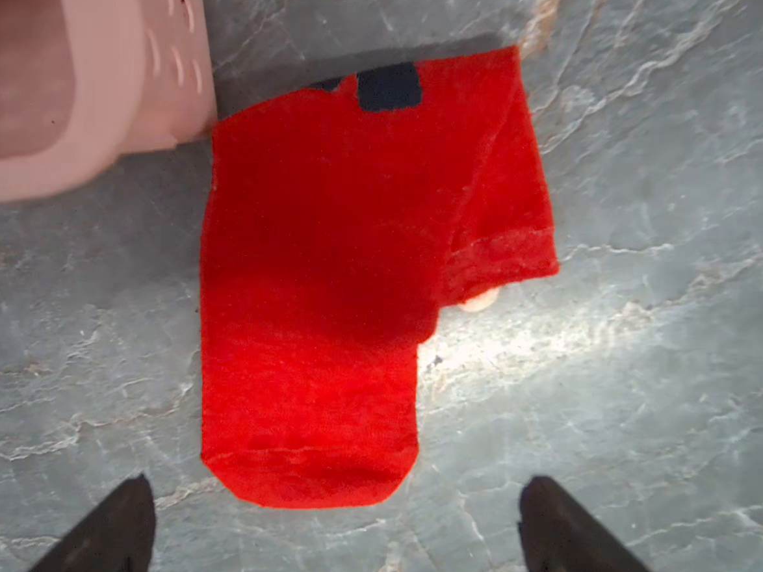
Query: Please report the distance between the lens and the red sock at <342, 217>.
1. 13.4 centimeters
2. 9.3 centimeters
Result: 1
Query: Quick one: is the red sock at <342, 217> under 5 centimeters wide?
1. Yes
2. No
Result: 2
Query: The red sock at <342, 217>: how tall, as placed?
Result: 1.8 centimeters.
